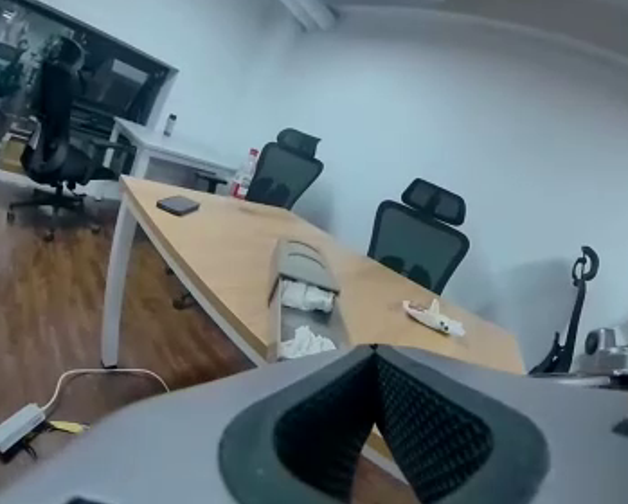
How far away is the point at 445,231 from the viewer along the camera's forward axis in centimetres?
131.1

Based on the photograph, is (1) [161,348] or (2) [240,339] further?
(1) [161,348]

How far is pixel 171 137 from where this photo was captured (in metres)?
2.330

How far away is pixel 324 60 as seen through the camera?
2.233m

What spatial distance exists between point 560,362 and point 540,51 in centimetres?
206.7

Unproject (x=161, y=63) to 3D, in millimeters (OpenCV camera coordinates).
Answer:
(-1517, -1684, 2101)

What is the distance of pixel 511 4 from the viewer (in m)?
1.163

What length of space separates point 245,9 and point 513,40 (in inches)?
103.57

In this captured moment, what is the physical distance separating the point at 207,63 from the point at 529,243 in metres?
3.248

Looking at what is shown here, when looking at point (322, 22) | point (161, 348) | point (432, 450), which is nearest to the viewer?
point (432, 450)

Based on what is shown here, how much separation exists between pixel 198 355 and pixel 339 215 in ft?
4.547

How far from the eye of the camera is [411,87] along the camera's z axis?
69.79 inches

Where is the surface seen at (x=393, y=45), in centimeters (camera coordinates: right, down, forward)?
(61.4, -175.6, 184.4)

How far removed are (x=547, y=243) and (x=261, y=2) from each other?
3.549 metres

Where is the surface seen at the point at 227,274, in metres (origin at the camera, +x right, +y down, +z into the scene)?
(-0.168, 0.045, 0.535)

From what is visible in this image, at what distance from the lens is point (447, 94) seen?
1617 mm

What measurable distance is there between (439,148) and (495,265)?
2.959 ft

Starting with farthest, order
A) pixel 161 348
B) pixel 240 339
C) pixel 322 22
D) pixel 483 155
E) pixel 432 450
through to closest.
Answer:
pixel 322 22 → pixel 483 155 → pixel 161 348 → pixel 240 339 → pixel 432 450

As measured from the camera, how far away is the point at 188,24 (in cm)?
200.0

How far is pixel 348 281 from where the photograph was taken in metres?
0.775

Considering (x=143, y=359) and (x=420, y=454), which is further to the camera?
(x=143, y=359)

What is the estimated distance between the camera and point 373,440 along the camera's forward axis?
0.968 feet

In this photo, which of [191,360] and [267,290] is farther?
[191,360]
